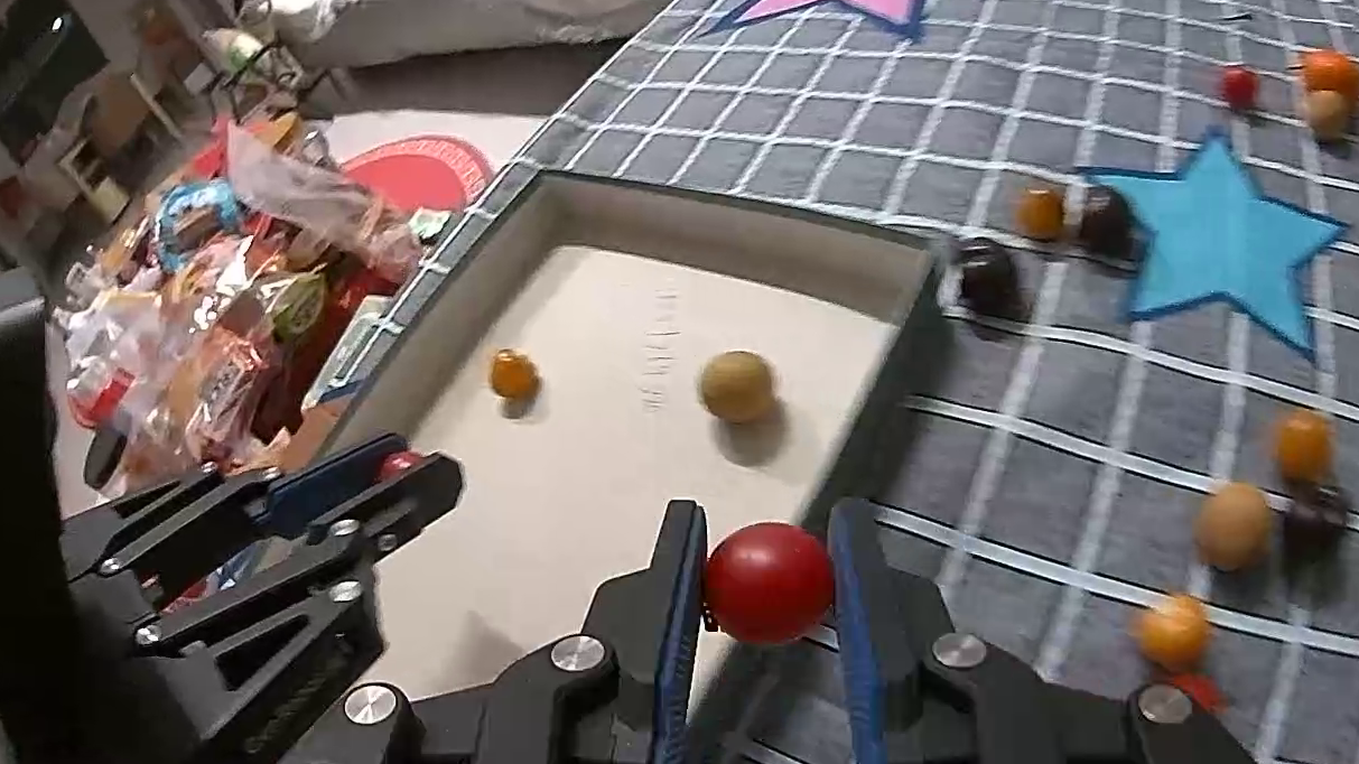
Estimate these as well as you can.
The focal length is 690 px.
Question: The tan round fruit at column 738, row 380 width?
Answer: approximately 2.6 centimetres

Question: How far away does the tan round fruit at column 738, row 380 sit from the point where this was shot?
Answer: approximately 23.2 centimetres

